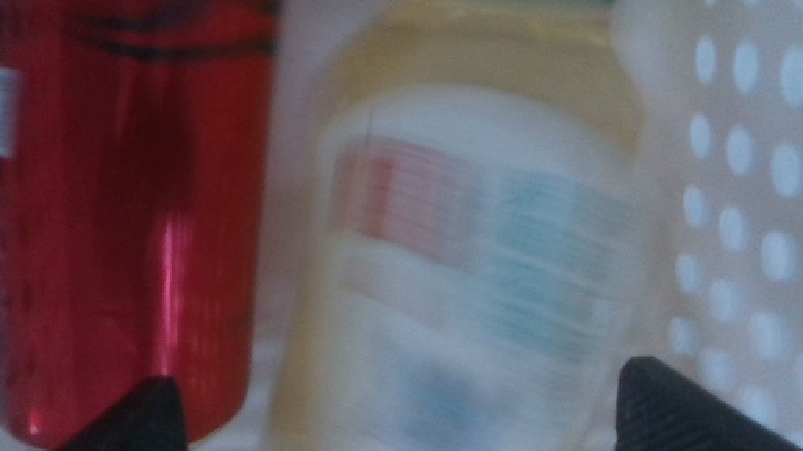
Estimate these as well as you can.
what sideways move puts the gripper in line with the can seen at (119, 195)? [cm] 6 to the left
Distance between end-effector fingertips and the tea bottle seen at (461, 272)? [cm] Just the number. 7
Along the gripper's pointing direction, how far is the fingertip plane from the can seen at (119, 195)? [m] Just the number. 0.05
